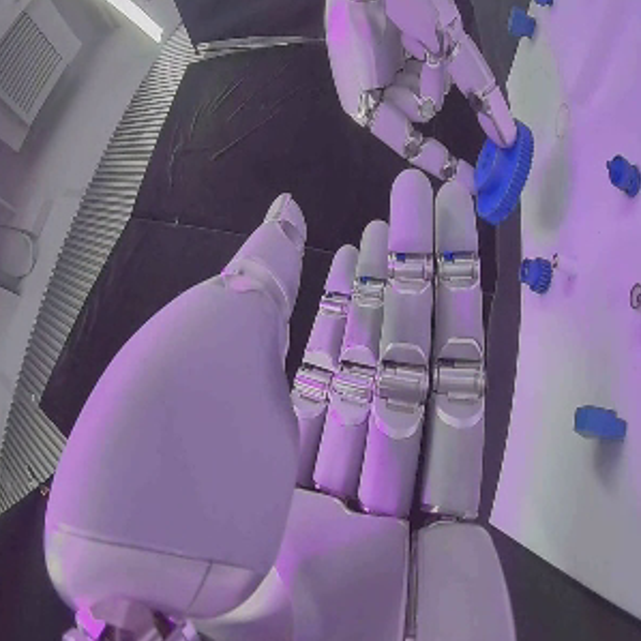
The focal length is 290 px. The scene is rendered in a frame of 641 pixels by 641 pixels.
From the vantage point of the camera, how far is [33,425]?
84.2 cm

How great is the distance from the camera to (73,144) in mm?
1212

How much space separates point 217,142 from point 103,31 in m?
1.729

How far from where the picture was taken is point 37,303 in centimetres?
100.3

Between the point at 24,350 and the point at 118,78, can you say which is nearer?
the point at 24,350

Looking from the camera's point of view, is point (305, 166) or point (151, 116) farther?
point (151, 116)

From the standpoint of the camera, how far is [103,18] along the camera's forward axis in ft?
4.215

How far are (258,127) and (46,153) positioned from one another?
1.514 metres

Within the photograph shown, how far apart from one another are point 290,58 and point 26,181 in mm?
1697

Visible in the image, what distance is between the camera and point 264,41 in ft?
3.530

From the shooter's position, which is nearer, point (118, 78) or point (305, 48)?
point (305, 48)

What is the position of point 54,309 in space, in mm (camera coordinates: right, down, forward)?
(-1240, -42, 976)

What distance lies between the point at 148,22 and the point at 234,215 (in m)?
1.392

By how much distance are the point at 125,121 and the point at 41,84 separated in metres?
0.841

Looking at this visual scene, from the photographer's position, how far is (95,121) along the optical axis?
1247 mm

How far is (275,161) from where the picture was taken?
2.952ft

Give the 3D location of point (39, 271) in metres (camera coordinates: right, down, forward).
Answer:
(-1.491, -0.223, 1.053)

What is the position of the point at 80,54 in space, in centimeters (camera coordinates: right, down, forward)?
(-160.5, -157.1, 123.1)

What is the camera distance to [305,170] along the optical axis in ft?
2.865

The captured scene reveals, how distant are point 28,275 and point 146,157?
94.4cm

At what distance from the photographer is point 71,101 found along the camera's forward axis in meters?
1.228
